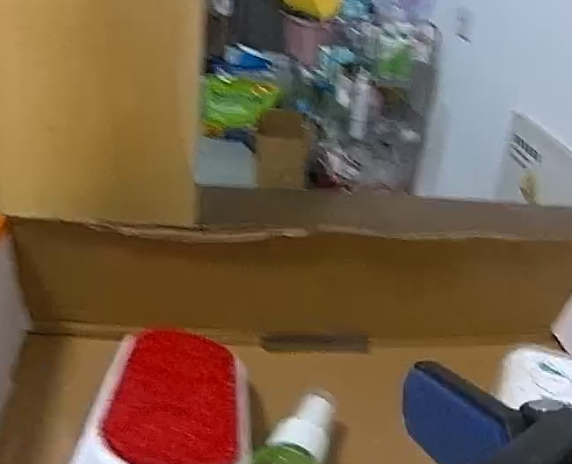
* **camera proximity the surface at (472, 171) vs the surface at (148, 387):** surface at (148, 387)
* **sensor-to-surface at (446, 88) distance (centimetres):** 187.5
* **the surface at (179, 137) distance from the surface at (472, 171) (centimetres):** 142.3
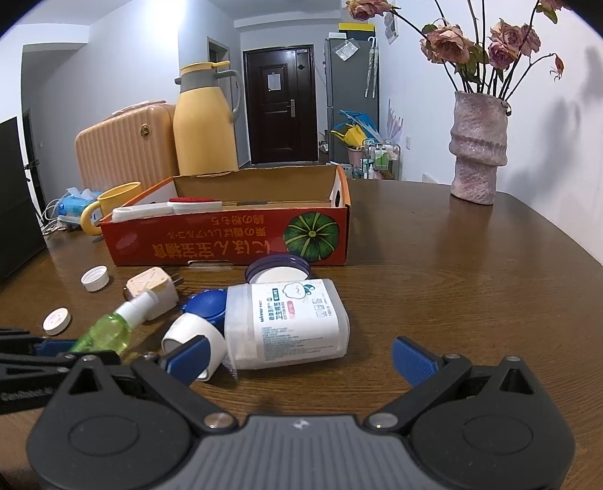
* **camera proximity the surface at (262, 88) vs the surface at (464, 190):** surface at (464, 190)
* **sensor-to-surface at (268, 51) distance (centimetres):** 350.7
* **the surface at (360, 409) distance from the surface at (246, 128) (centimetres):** 484.9
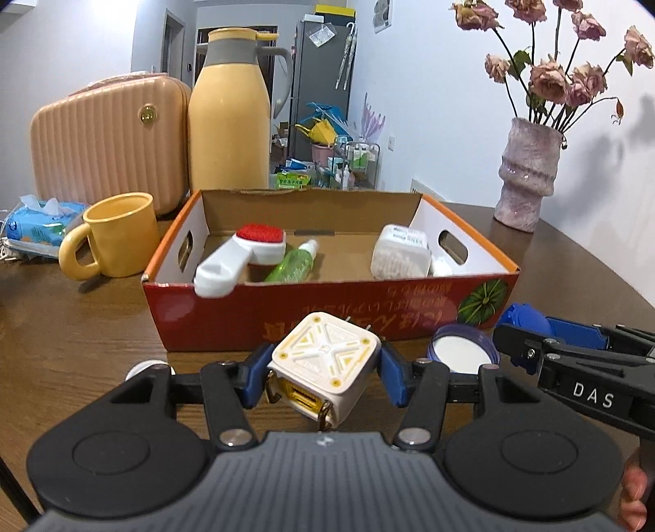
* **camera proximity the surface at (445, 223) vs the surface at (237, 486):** surface at (237, 486)
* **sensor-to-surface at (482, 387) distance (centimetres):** 8.2
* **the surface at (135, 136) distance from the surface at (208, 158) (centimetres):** 12.7
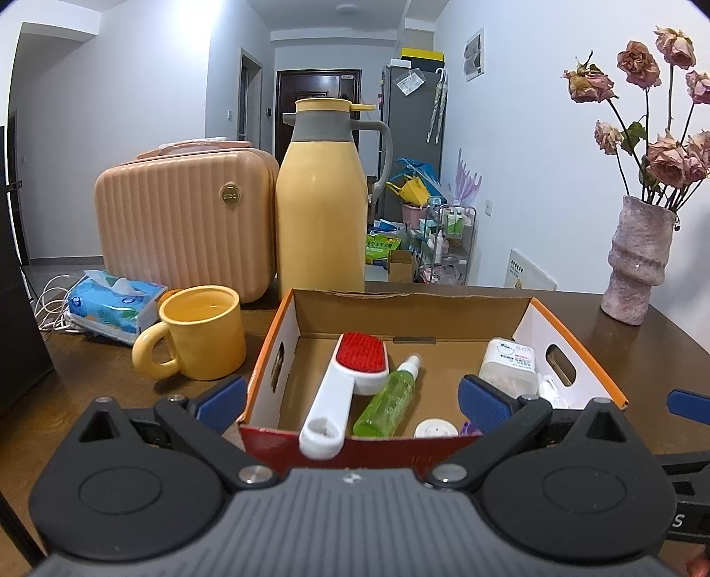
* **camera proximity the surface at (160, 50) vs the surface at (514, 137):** surface at (514, 137)
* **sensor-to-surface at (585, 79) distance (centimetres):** 27.6
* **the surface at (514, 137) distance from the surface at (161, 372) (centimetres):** 172.3
